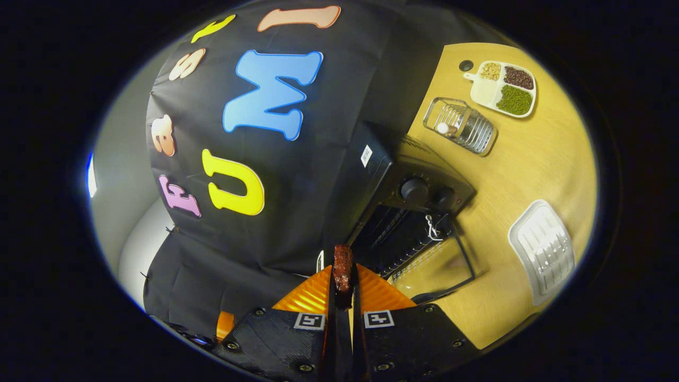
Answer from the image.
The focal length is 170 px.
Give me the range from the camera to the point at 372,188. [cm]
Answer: About 22.0 cm from the camera.
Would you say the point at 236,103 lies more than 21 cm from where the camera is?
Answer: yes
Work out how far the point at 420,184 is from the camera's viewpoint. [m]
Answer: The camera is 0.191 m from the point at 420,184.
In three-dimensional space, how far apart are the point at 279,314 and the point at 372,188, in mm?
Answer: Looks like 192 mm.
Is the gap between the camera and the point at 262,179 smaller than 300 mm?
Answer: no
